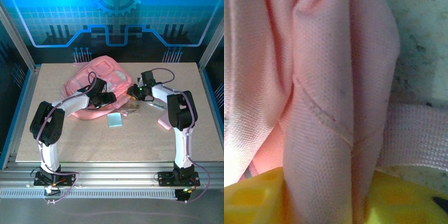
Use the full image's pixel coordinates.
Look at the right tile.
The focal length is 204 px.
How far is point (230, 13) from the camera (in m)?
0.06
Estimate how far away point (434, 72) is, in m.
0.08
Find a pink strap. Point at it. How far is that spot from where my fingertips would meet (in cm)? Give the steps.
Where the fingertips would meet: pixel (321, 177), depth ≈ 9.3 cm
Pink strap: pixel (431, 136), depth ≈ 7.6 cm
Ahead = object depth − fingertip depth = 7.6 − 9.3 = -1.7 cm
Right of the fingertips ≈ 4.2 cm
Down from the fingertips ≈ -2.2 cm
Distance = √(ahead² + right² + down²) = √((-1.7)² + 4.2² + (-2.2)²) = 5.0 cm
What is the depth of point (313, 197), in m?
0.06
